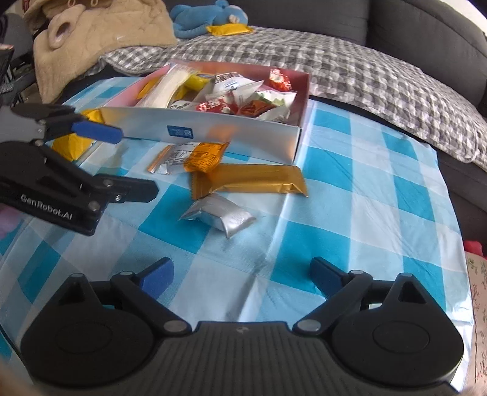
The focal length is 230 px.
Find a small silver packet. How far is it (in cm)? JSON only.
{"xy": [213, 209], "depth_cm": 15.9}
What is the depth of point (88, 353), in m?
0.037
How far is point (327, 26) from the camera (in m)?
0.577
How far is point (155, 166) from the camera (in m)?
0.216
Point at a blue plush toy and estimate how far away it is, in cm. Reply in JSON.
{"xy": [190, 21], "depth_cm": 55.6}
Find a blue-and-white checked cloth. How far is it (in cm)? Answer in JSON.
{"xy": [377, 210], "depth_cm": 19.0}
